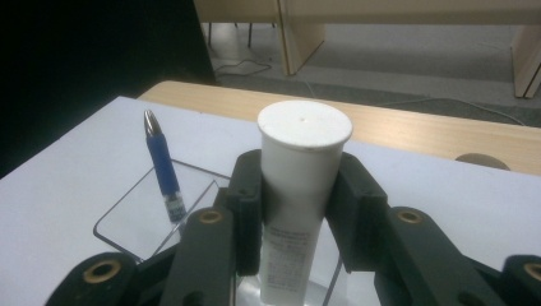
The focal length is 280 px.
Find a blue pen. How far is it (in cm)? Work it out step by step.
Pixel: (156, 143)
Opposite edges: (147, 110), (179, 220)
Size in the image = √((179 - 147)² + (220 - 110)²) = 115 px
True size ≈ 7.4 cm
Depth = focal length × true size / size in the image = 280 × 7.4 / 115 = 18.0 cm
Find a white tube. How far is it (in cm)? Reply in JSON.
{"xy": [305, 128], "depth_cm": 7.8}
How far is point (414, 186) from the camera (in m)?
0.257
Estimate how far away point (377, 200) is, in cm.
7.1
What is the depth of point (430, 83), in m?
1.551
